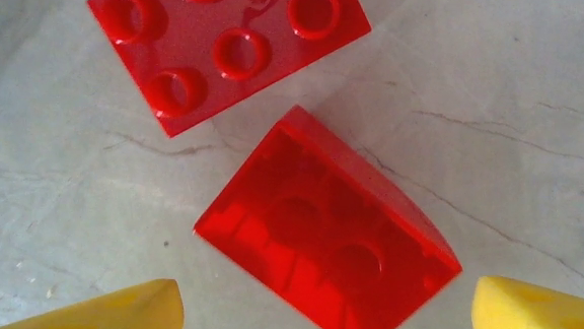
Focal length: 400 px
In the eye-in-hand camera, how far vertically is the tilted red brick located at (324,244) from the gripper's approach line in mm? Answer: Up 18 mm
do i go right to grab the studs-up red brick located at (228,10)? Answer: No
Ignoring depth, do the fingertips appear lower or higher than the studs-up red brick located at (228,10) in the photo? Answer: Lower
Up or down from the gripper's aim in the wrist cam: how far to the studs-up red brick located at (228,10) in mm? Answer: Up 63 mm
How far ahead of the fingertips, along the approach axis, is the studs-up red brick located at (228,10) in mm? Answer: Approximately 12 mm
